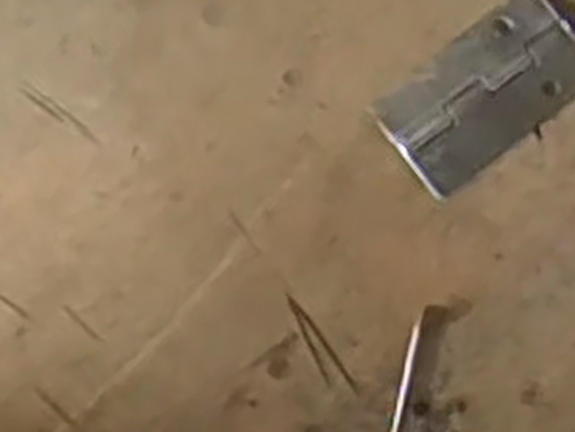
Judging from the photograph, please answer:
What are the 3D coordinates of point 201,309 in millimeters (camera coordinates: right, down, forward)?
(-21, 23, 306)

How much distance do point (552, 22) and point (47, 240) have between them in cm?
13.6

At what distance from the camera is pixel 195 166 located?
11.99 inches

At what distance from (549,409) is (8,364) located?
134mm

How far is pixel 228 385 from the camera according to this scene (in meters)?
0.306

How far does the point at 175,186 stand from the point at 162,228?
0.011 m

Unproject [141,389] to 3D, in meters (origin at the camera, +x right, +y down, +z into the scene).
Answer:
(-0.036, 0.043, 0.307)

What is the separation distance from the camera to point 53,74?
30.5cm

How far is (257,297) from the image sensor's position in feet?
1.002

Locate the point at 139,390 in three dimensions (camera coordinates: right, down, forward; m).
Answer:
(-0.036, 0.043, 0.307)

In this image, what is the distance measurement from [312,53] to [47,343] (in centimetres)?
9.7

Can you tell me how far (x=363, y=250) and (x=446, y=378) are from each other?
38mm

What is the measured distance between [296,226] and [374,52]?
0.048 m

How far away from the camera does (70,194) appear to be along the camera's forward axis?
0.306 metres

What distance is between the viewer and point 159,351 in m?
0.307

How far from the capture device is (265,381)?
30.5 cm

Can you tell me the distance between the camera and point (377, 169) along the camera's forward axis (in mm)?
300

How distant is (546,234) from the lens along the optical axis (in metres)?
0.299
